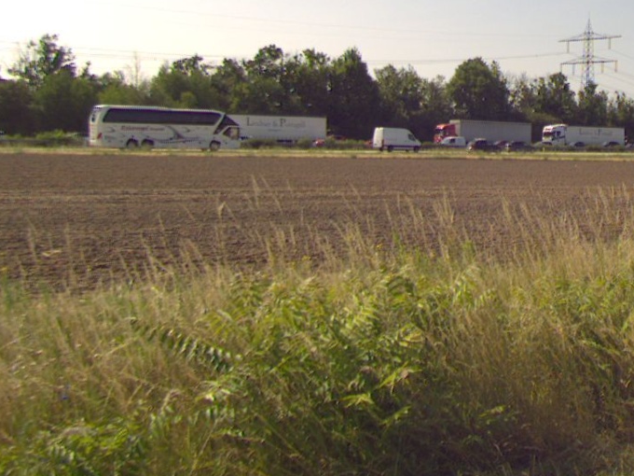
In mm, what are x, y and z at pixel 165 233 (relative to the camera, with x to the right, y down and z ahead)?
(-2232, -92, 14837)

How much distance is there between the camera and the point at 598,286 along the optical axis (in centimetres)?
661

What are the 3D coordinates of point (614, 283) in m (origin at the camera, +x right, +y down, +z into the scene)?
(2.06, 0.31, 6.23)

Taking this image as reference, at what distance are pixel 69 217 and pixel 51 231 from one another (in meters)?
2.35

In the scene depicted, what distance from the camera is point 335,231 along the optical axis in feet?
50.9

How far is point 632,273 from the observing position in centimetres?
700

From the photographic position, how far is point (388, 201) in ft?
79.4

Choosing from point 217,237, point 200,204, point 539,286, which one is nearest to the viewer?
point 539,286

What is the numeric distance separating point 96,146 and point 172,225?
2435 inches

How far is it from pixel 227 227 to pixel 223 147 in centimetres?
6488

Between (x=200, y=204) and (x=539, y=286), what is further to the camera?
(x=200, y=204)

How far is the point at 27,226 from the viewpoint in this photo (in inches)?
618

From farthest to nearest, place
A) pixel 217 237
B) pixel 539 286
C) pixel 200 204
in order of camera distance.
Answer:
pixel 200 204 > pixel 217 237 > pixel 539 286

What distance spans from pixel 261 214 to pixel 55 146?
60.5 meters

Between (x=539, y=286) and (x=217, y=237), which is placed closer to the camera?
(x=539, y=286)

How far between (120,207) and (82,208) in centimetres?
76

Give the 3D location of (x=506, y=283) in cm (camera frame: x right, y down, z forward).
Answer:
(142, 33, 682)

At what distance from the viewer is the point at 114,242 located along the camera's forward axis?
13494mm

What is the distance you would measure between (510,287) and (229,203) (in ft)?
52.2

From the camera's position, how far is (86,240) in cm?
1368

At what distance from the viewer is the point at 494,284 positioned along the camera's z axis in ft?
22.8

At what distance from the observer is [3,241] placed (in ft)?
44.8
